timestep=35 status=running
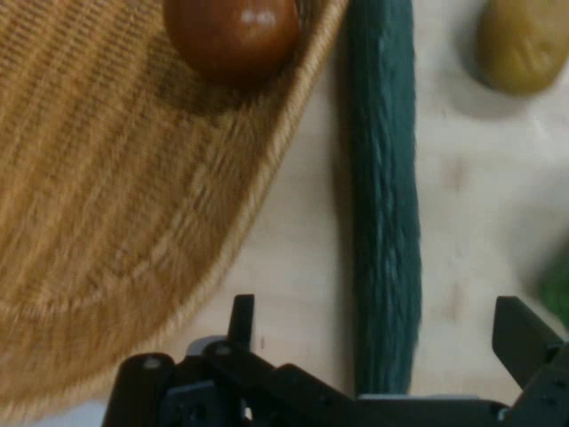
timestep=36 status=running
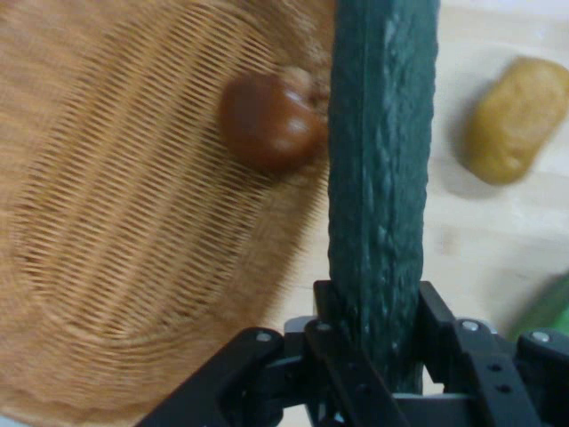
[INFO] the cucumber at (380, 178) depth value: 5.7 in
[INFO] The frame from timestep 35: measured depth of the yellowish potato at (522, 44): 10.9 in
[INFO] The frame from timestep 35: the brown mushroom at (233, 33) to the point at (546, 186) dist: 7.6 in
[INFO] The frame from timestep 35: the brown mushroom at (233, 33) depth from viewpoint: 10.4 in
